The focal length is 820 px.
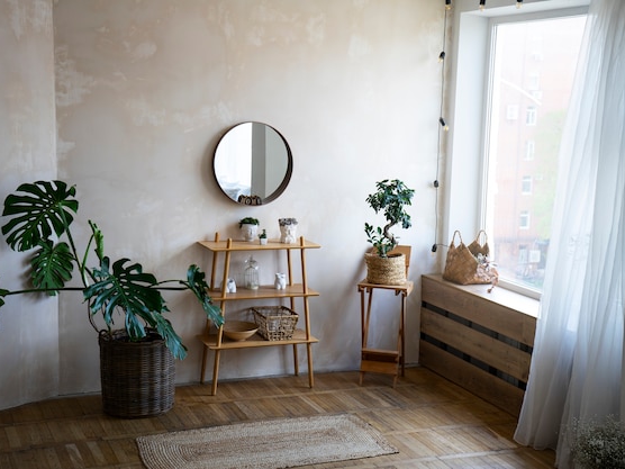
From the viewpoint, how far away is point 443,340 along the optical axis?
5.35 m

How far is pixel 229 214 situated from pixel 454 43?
1.86 m

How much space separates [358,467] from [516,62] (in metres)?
2.74

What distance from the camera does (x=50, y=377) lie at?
4700 millimetres

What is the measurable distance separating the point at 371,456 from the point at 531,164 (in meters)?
2.12

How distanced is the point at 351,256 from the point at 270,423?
1.37 metres

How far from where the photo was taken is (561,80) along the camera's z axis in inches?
189

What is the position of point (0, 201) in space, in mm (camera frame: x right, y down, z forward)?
(-1682, -176, 4390)

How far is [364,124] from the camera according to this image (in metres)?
5.27

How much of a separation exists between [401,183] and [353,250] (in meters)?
0.61

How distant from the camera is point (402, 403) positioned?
15.9 feet

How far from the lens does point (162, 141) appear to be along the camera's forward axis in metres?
4.79

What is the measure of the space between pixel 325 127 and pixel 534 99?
1294 millimetres

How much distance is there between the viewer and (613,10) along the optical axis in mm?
3746

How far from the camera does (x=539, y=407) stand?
4.15 metres

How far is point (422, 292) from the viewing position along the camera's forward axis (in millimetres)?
5588

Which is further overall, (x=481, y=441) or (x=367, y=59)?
(x=367, y=59)

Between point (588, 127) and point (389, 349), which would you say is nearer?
point (588, 127)

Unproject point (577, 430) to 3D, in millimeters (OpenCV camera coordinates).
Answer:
(1163, 860, 3608)

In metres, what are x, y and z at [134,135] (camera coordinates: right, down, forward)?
(-1.03, -0.57, 4.73)

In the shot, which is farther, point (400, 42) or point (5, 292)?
point (400, 42)
